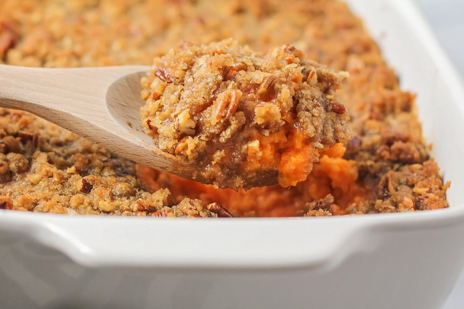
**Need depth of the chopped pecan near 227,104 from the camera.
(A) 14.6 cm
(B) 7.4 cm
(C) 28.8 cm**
C

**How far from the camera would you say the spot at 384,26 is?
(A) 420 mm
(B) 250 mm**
A

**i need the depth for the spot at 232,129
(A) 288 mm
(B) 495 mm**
A

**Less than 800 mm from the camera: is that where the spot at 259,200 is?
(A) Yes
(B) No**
A

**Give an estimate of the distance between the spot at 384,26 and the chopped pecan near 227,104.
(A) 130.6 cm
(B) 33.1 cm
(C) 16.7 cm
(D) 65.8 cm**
C

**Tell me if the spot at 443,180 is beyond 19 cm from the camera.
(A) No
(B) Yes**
B

